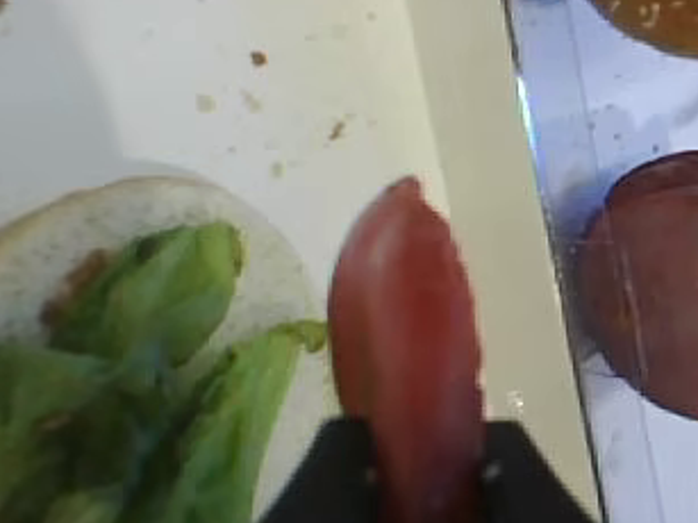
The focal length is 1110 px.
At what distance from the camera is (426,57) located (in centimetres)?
27.6

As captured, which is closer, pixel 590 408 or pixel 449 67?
pixel 449 67

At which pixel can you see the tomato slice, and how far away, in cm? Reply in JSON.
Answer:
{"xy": [401, 308], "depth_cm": 11.0}

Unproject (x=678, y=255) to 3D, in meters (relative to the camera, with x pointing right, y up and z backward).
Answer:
(0.083, 0.001, -0.275)

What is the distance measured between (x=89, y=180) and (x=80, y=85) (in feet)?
0.061

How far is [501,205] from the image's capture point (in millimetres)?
278

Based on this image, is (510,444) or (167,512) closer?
(510,444)

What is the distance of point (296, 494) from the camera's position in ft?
0.325

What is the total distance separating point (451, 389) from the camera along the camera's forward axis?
0.352 ft

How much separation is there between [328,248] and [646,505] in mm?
117

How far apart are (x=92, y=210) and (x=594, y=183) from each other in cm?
14.8

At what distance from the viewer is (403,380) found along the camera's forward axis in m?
0.108

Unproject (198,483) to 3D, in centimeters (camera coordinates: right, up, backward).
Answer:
(-2.7, -4.0, -20.6)

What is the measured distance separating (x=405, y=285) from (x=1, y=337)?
0.106m

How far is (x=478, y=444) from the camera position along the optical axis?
4.23 inches

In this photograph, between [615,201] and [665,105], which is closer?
[615,201]

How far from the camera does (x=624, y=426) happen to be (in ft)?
0.973

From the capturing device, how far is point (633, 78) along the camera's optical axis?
0.341 m
